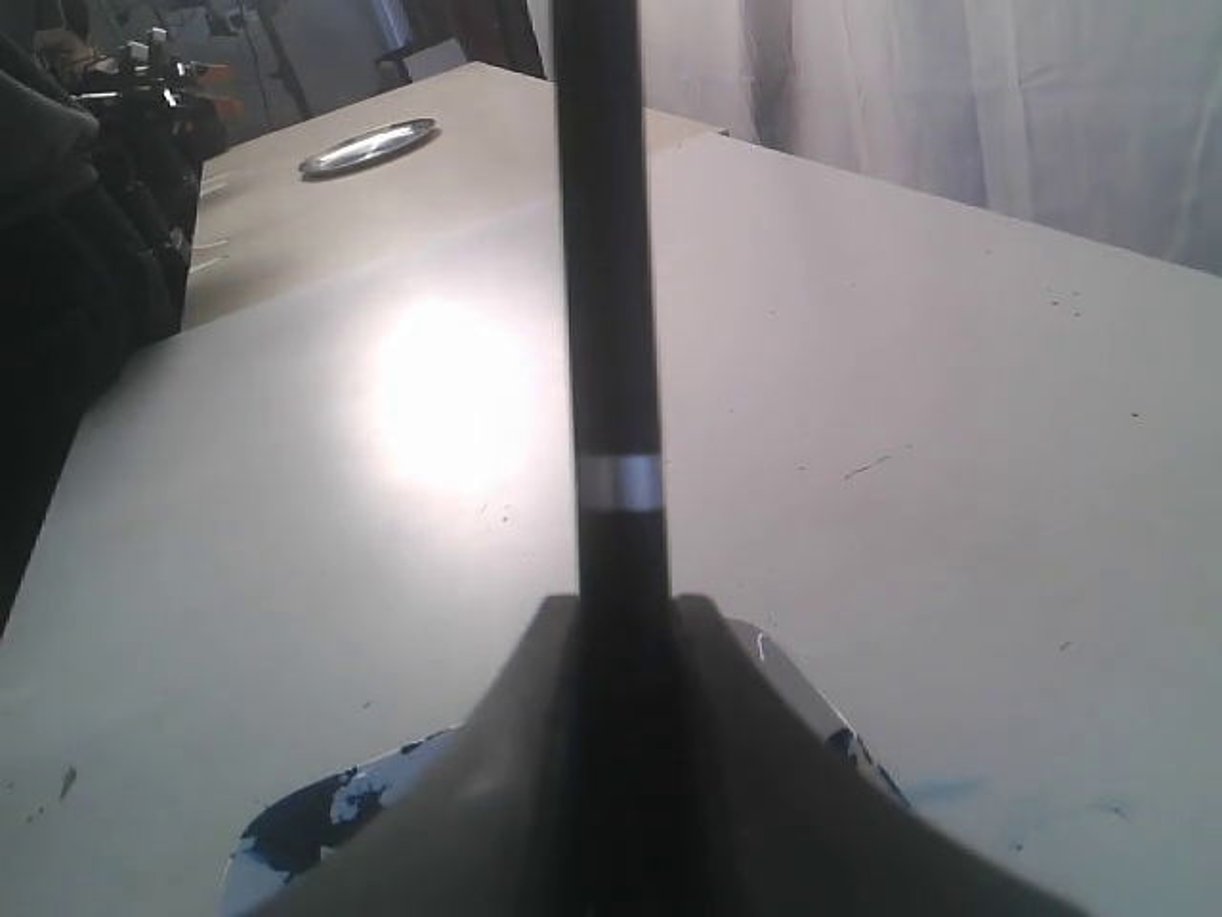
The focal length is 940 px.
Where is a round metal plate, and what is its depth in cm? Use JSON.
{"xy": [388, 142], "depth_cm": 159.1}
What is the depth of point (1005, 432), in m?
0.487
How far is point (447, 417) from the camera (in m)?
0.681
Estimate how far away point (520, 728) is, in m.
0.089
